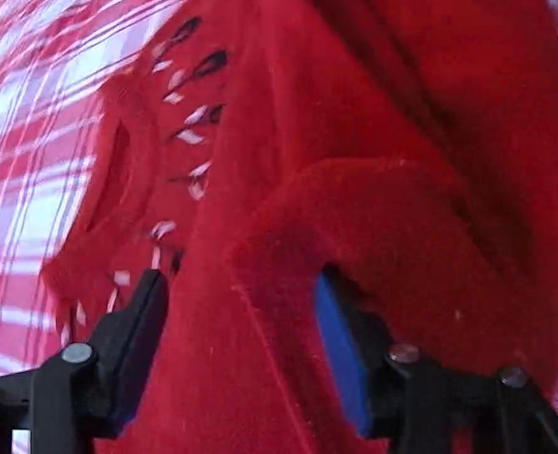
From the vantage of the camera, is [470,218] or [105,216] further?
[105,216]

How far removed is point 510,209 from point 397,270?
65mm

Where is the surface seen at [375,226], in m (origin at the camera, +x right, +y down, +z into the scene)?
(0.029, 0.000, 0.113)

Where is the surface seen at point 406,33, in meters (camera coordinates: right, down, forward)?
(0.067, -0.095, 0.170)

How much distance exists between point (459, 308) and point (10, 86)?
510 millimetres

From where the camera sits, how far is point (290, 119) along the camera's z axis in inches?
6.72

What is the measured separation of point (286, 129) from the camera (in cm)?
17.2

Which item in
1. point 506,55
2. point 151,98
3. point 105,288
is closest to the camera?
point 506,55

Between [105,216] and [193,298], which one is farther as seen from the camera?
[105,216]

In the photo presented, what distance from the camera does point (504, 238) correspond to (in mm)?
132

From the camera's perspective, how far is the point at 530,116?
14.4cm

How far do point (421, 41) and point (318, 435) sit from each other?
7.19 inches

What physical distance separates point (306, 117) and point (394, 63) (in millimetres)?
51

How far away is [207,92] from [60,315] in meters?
0.17

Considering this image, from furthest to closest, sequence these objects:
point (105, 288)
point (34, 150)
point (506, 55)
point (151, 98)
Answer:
point (34, 150), point (151, 98), point (105, 288), point (506, 55)

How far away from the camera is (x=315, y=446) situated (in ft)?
0.44

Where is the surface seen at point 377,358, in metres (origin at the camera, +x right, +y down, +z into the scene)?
(0.022, 0.029, 0.080)

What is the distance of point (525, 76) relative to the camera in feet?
0.49

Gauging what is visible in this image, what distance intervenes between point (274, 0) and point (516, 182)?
0.538ft

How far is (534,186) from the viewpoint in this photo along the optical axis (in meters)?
0.14

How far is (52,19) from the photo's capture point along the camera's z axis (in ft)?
1.29

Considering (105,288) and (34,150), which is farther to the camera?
(34,150)

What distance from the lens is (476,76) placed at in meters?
0.15
